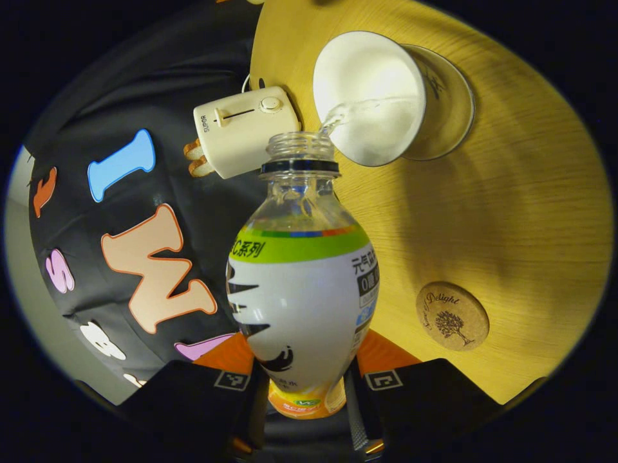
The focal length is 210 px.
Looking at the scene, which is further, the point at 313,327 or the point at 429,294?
the point at 429,294

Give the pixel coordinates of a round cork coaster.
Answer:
(452, 317)

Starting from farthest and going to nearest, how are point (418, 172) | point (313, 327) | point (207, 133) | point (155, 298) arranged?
1. point (155, 298)
2. point (207, 133)
3. point (418, 172)
4. point (313, 327)

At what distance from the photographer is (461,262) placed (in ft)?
0.422

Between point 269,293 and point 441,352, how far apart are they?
240 millimetres

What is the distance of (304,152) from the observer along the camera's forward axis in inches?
3.26

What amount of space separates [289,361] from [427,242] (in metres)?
0.154

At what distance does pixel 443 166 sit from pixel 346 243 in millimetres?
109

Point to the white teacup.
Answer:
(369, 96)

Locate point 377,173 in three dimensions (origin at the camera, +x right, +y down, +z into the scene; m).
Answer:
(0.071, -0.069, 0.199)

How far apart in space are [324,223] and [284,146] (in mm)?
42

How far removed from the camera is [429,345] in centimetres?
18.7

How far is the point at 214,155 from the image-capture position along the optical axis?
26.9cm

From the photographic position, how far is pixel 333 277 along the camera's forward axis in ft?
0.228

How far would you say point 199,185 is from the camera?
536 millimetres

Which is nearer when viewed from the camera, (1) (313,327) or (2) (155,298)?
(1) (313,327)

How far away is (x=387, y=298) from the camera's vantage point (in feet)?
0.880

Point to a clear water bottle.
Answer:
(302,289)

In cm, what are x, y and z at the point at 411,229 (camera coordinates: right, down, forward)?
(9.7, -0.3, 17.7)

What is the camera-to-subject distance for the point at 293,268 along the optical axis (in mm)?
68
